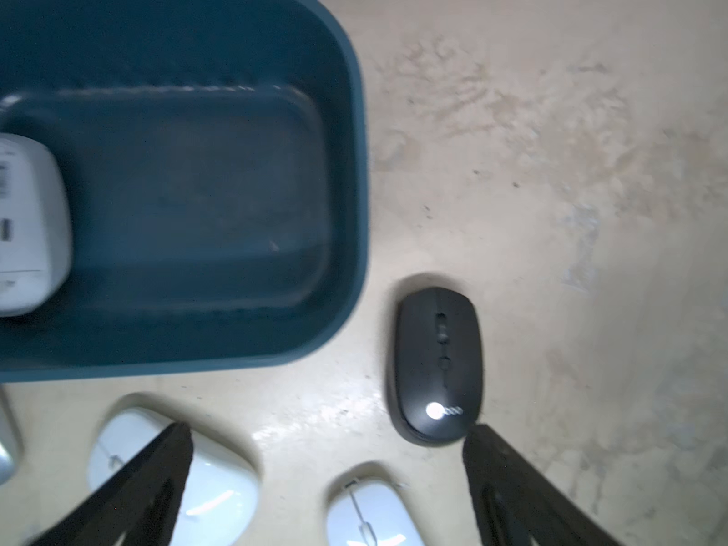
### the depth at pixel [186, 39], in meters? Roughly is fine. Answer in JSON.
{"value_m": 0.14}

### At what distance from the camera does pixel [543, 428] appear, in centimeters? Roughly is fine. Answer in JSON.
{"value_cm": 24}

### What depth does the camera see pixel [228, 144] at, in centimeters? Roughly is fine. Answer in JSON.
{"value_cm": 18}

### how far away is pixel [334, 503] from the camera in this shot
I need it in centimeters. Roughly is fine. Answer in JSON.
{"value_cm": 21}

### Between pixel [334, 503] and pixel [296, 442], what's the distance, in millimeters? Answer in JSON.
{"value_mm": 47}

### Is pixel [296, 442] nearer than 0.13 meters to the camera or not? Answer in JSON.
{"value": false}

